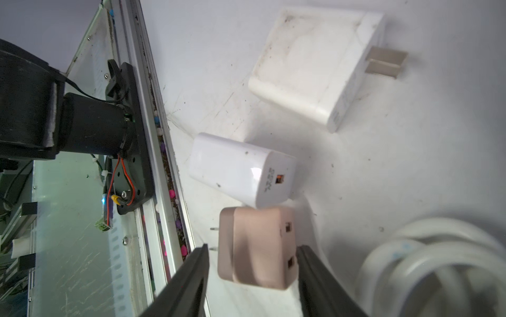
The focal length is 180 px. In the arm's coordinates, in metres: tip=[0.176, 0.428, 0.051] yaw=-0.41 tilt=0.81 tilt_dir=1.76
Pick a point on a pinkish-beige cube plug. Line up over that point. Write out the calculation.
Pinkish-beige cube plug: pixel (260, 246)
Where the gripper would land: (257, 252)
Offset right in the picture ≈ 0.002 m
Offset up in the picture ≈ 0.003 m
Picture right, in the arm's axes = (cos(yaw), sin(yaw)) = (cos(-0.41), sin(-0.41)) = (0.917, -0.399)
Picture up, in the arm's axes = (-sin(yaw), cos(yaw)) = (0.399, 0.917)
Move = offset right × picture right + offset up × picture up = 0.002 × (0.917, -0.399) + 0.003 × (0.399, 0.917) = (0.003, 0.002) m
New position = tip + move = (0.176, 0.428) + (0.003, 0.002) = (0.179, 0.430) m
Length of the move = √(0.003² + 0.002²) = 0.004 m
Already lined up (within 0.02 m)? 0.004 < 0.02, so yes
